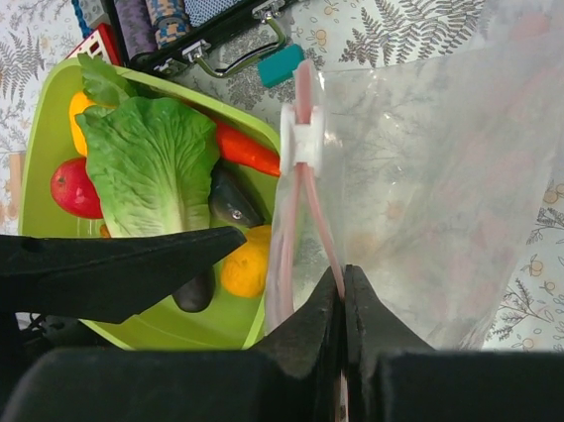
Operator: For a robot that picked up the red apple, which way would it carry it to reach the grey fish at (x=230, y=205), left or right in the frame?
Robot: right
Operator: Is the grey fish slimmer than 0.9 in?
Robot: no
